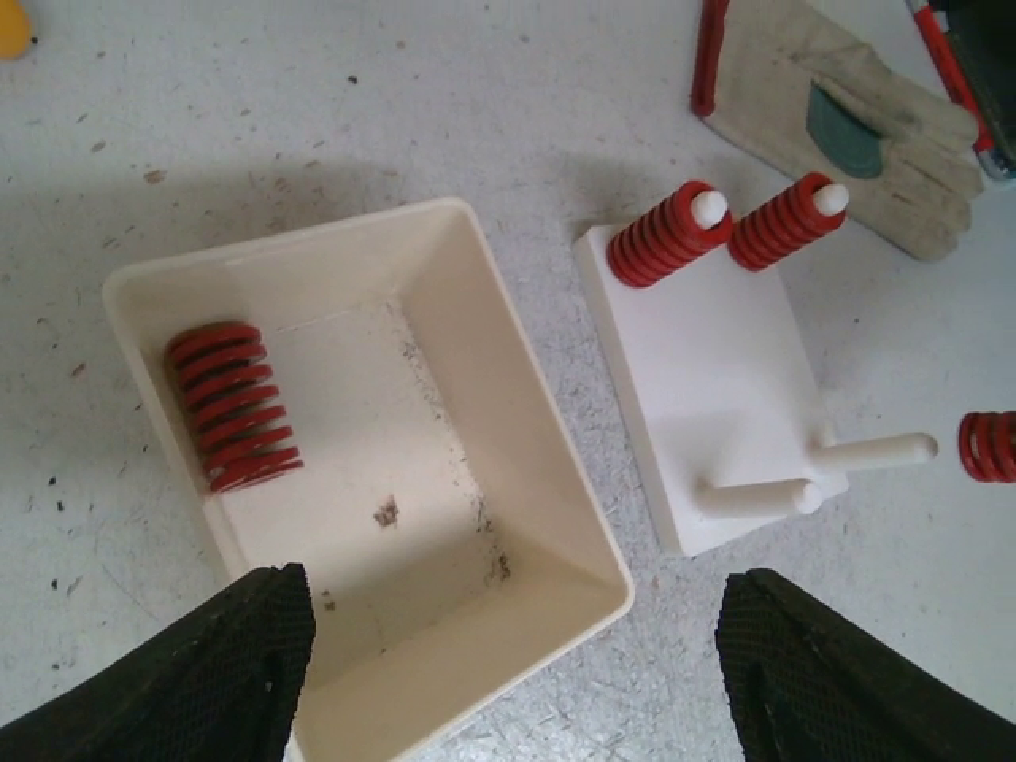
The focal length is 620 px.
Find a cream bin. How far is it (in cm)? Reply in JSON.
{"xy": [538, 477], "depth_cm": 21.8}
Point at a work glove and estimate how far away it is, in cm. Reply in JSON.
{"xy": [842, 127], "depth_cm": 41.1}
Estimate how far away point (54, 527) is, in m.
0.20
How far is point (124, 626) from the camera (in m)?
0.20
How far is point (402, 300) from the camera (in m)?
0.26
